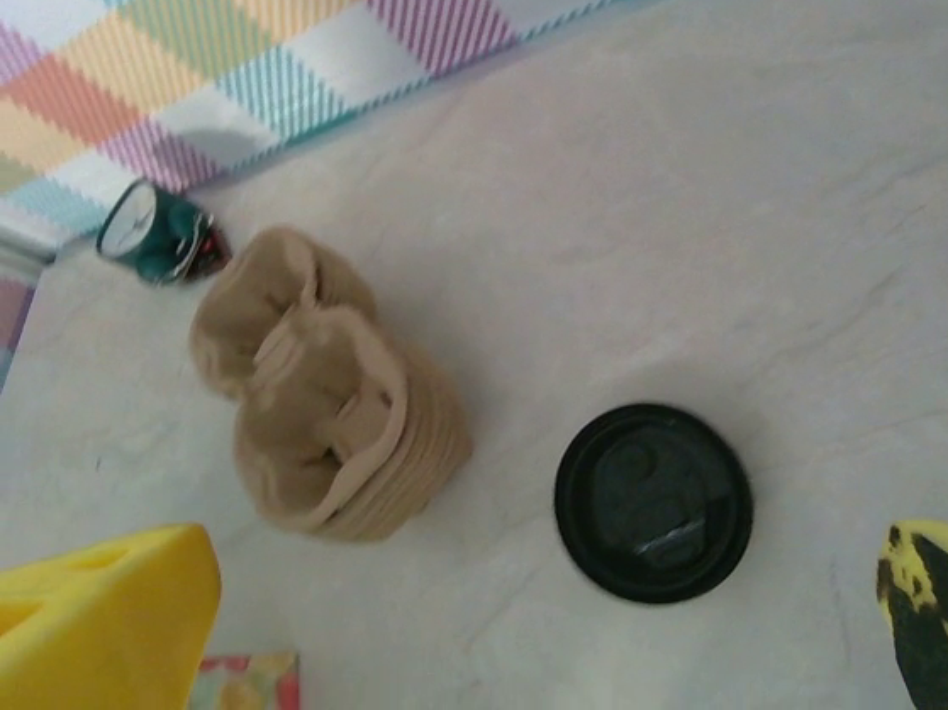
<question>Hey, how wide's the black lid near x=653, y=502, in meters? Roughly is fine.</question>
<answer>Around 0.09 meters across.</answer>
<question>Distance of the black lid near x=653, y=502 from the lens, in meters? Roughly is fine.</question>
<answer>Roughly 0.32 meters.</answer>
